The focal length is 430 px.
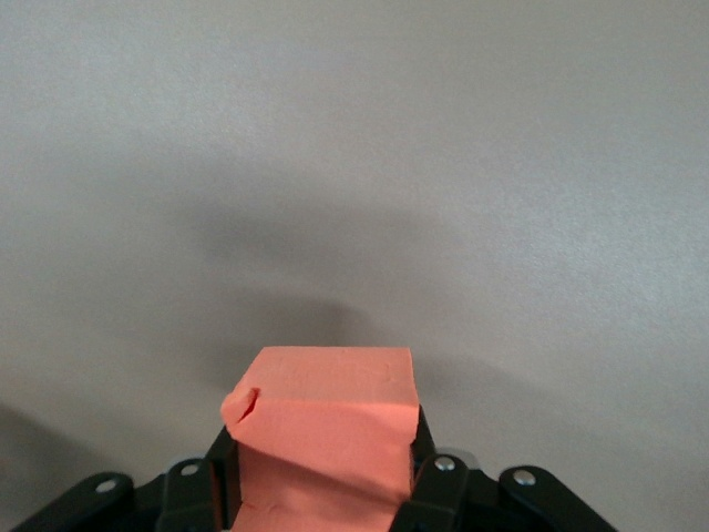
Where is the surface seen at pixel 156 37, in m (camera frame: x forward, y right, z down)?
(0.255, -0.121, -0.139)

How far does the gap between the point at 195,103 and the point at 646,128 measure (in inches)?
9.84

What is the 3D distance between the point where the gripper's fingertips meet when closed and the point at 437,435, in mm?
112

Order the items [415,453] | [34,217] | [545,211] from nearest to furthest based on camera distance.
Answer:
[415,453] < [545,211] < [34,217]

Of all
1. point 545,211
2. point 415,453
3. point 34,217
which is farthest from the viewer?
point 34,217

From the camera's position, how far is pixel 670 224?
0.723 feet

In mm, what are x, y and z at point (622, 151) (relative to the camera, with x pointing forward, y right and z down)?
(221, 138, -61)

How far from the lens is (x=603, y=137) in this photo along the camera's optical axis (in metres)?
0.222

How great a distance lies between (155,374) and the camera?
0.277 metres

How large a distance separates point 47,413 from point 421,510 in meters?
0.310

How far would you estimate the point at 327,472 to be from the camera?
0.127 meters

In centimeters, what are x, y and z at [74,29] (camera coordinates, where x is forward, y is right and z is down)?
(26.3, -17.5, -14.8)

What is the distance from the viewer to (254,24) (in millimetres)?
245

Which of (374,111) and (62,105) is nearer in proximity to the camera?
(374,111)

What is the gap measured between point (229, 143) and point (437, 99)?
12.3 centimetres

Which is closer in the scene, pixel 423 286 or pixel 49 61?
pixel 423 286

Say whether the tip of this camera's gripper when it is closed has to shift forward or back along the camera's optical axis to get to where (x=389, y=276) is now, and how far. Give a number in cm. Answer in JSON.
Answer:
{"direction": "forward", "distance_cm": 8.3}

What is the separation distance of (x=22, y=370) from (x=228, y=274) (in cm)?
16.9

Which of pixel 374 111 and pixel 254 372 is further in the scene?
pixel 374 111

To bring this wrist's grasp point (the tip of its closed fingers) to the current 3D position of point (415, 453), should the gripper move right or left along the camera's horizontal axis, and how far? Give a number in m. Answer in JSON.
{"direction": "right", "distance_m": 0.028}

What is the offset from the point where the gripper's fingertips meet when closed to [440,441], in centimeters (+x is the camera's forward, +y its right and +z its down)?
(8.8, 6.0, 4.3)

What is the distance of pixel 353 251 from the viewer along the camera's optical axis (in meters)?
0.249

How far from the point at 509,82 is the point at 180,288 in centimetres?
22.6

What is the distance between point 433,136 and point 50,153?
0.244 m

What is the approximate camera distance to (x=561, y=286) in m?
0.232

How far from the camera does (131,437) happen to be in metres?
0.285

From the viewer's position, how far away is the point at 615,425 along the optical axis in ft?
0.770
